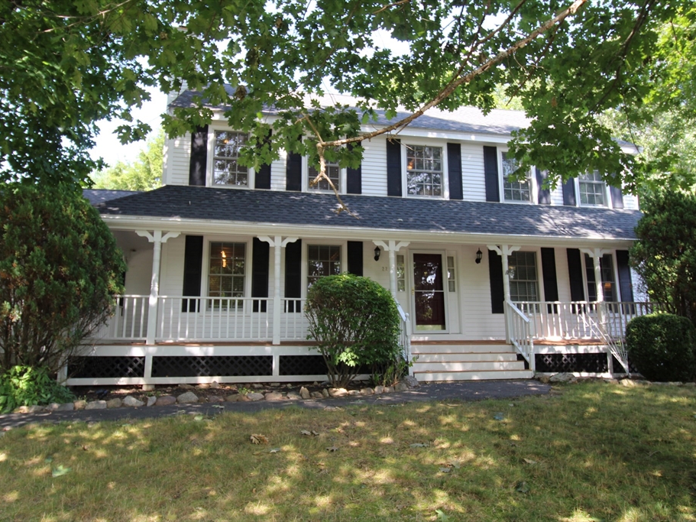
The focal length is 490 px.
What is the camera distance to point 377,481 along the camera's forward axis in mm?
3920

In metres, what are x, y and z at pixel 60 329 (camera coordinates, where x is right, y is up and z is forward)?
(-4.27, -1.01, 7.31)

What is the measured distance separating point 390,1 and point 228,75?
2396 mm

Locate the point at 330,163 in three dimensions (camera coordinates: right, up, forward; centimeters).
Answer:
(-43, 238, 1199)

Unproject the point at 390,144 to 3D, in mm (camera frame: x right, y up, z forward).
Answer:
(1089, 2956, 12419)

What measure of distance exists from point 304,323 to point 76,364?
4177 mm

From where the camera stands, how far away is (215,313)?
33.9 ft

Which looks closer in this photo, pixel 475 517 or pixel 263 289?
pixel 475 517

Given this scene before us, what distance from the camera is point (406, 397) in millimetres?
7409

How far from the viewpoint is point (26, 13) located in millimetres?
7248

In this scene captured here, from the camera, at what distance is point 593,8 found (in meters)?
6.60

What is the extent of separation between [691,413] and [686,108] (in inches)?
394

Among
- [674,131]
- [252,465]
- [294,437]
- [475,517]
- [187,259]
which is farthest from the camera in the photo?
[674,131]

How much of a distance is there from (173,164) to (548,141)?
27.3 ft

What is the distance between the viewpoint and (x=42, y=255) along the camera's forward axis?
7.04 m

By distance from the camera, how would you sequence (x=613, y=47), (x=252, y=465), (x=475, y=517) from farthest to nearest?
(x=613, y=47) > (x=252, y=465) > (x=475, y=517)

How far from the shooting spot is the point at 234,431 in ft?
17.2

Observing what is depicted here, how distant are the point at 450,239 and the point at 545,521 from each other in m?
7.66

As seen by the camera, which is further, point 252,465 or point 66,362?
point 66,362

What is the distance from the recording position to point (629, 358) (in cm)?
962

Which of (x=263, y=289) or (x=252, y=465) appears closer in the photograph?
(x=252, y=465)

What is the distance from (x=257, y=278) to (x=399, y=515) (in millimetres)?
7812

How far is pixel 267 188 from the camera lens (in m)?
11.6
